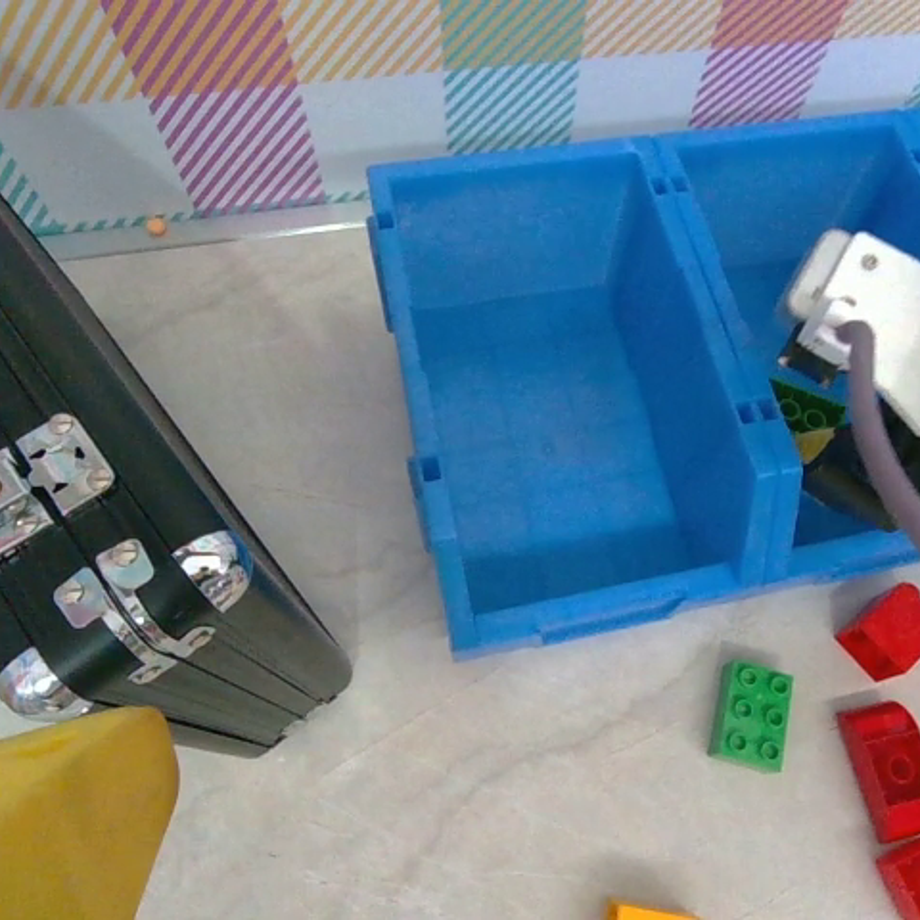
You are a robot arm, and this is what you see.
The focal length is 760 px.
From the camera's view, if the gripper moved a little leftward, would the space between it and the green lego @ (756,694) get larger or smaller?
larger
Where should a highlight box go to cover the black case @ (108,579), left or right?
left
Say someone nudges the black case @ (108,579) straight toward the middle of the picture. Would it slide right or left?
right
